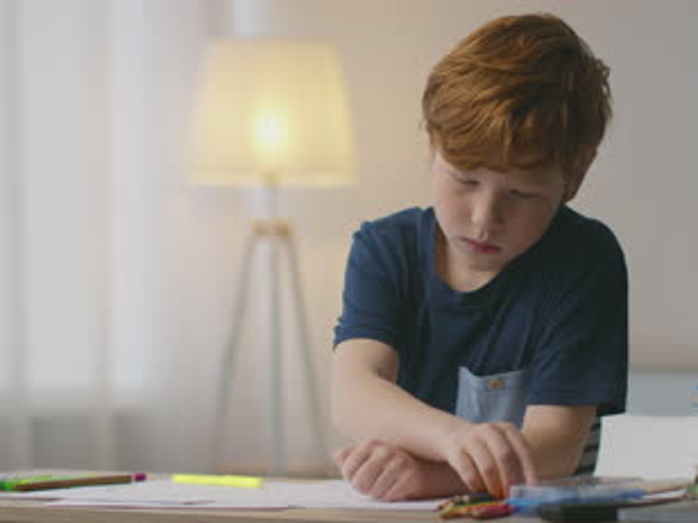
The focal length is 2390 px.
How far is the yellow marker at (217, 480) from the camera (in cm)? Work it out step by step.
Opposite edges: (170, 477), (263, 482)
True size parallel to the image plane: about 9.6 cm
Size in pixels = sqrt((263 - 170)^2 + (482 - 477)^2) = 93 px
Distance from the camera = focal length * true size / size in pixels = 2390 * 9.6 / 93 = 246.7 cm
